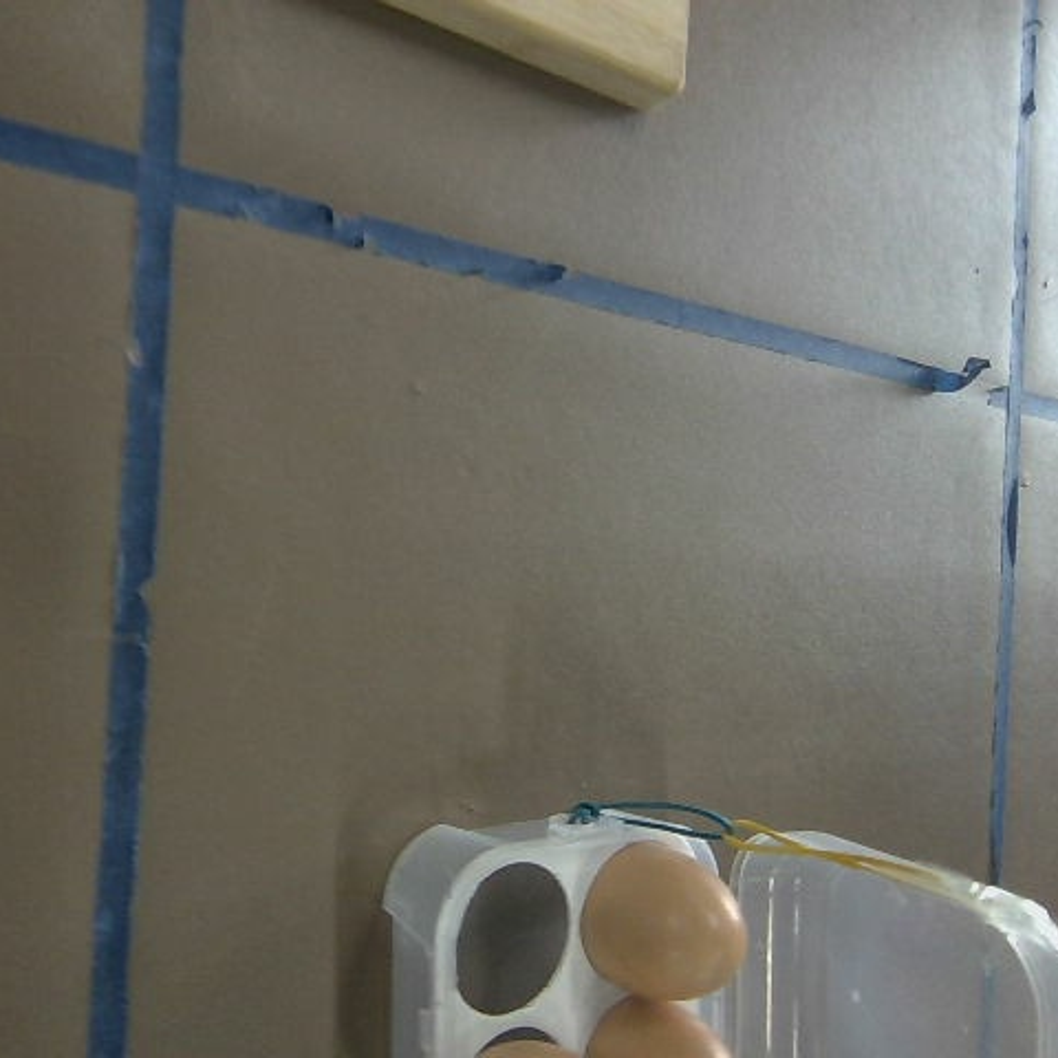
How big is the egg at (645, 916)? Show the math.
Physical size ≈ 4.5 cm
Edge pixels: (593, 885), (734, 970)
Apparent size = √((734 - 593)² + (970 - 885)²) = 165 px
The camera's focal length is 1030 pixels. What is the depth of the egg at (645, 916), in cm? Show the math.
Distance = focal length × physical size / apparent size = 1030 × 4.5 / 165 = 28.1 cm
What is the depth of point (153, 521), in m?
0.26
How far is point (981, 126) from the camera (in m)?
0.46
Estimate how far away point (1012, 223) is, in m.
0.47
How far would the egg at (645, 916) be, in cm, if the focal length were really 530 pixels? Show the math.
Distance = focal length × physical size / apparent size = 530 × 4.5 / 165 = 14.5 cm
